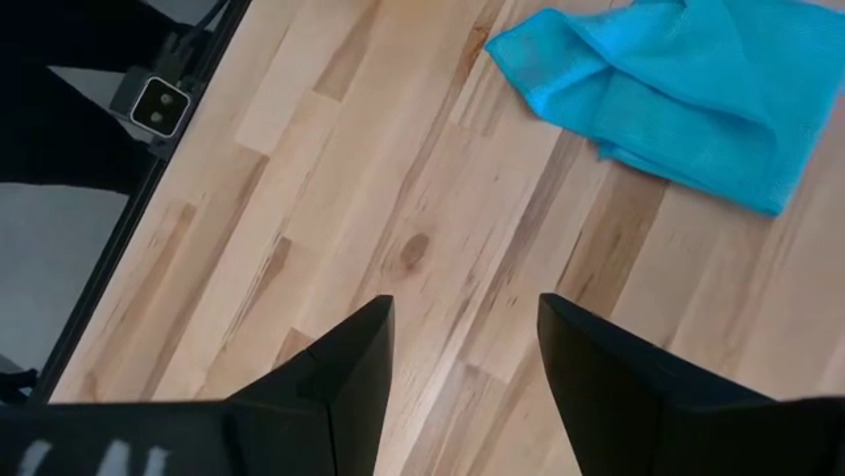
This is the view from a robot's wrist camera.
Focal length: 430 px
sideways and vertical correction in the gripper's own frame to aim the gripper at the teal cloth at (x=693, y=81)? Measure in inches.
6.8 inches to the right / 2.1 inches up
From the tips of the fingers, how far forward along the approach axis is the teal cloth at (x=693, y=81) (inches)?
8.8 inches
